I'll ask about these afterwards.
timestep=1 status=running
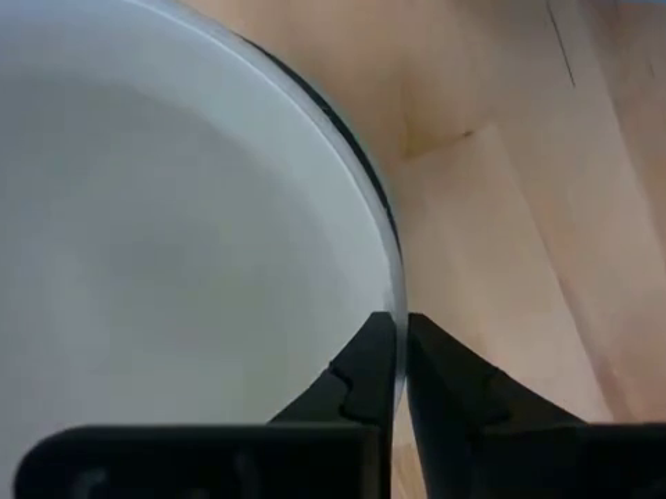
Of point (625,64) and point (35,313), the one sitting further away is point (625,64).
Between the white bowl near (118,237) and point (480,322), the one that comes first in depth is the white bowl near (118,237).
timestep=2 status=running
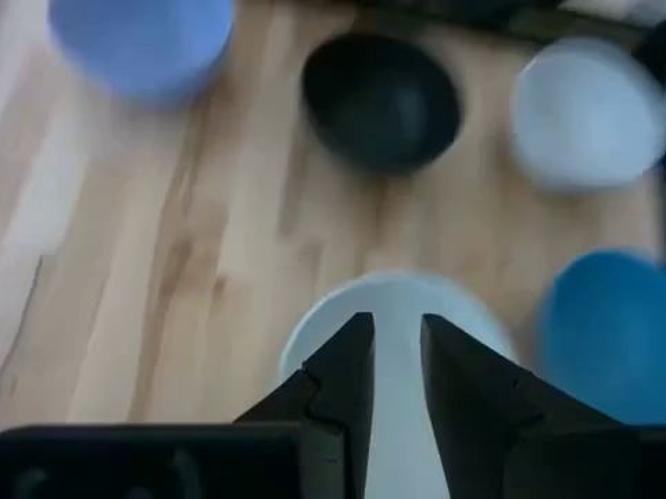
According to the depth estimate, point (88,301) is 38.5cm from the camera.
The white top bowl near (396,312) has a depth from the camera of 30.4cm.
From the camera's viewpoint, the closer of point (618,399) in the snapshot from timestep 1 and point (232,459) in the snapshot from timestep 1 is point (232,459) in the snapshot from timestep 1.
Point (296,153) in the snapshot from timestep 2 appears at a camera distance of 44.7cm.
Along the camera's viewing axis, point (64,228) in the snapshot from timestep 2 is 40.1cm out.
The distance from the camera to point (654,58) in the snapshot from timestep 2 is 50.5cm.
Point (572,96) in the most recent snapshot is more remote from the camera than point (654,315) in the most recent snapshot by 6.5cm.
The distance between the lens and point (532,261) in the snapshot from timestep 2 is 43.8cm.
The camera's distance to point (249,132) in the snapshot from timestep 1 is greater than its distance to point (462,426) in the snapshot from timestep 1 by 6.0cm.
